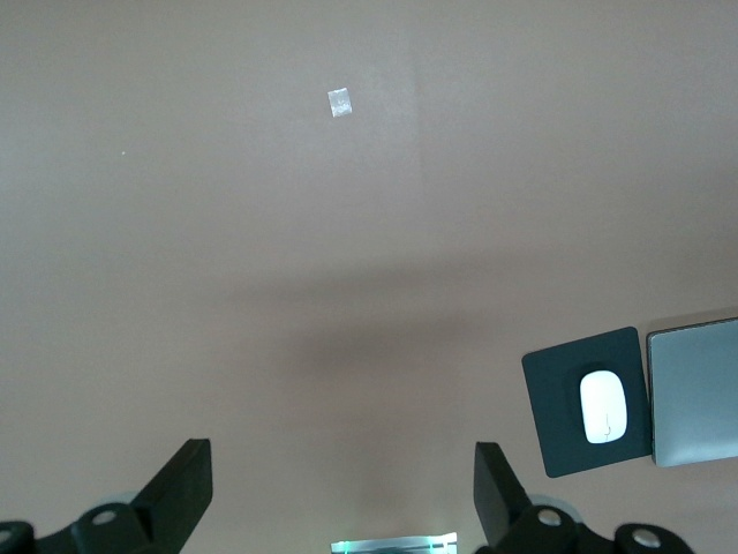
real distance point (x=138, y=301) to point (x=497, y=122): 524 mm
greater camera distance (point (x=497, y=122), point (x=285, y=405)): point (x=285, y=405)
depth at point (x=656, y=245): 580 mm
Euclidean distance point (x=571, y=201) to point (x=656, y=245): 130 mm
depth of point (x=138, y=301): 604 mm
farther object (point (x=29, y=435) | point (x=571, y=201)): point (x=29, y=435)
